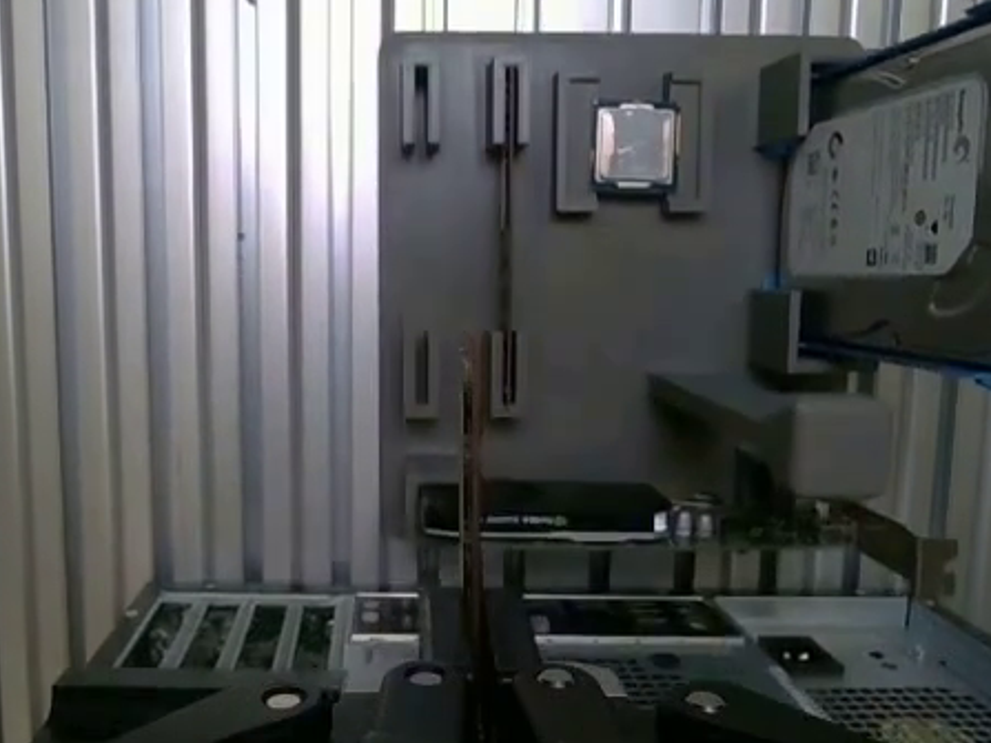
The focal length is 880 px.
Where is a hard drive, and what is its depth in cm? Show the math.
Pixel: (916, 200)
Edge pixels: (938, 363), (956, 37)
Apparent span = √((956 - 938)² + (363 - 37)²) = 326 px
Actual span ≈ 9.9 cm
Distance from the camera = focal length · actual span / apparent span = 880 · 9.9 / 326 = 26.7 cm
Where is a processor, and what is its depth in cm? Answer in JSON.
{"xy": [639, 145], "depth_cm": 35.5}
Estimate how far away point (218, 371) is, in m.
0.38
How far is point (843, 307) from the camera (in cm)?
32.3
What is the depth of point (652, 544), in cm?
31.3
